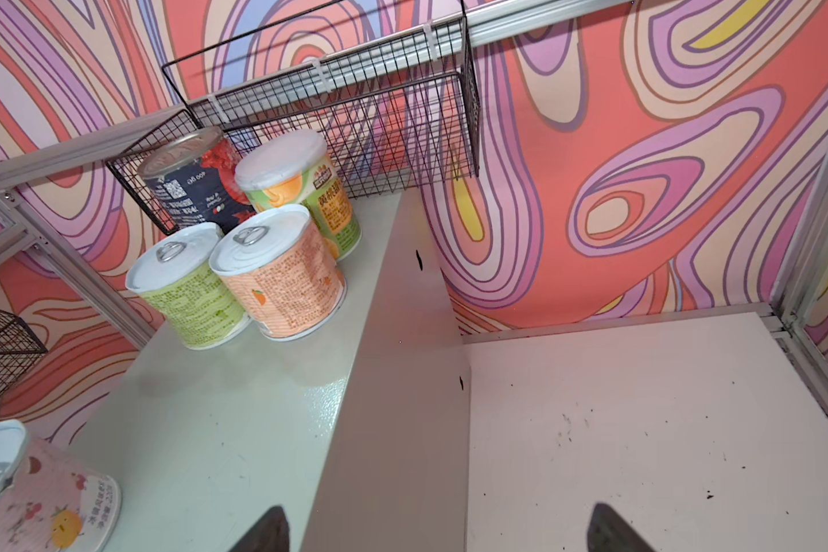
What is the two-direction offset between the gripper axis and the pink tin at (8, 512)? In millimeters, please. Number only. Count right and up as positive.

[-189, -68]

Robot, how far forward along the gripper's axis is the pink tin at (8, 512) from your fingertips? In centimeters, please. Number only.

5.6

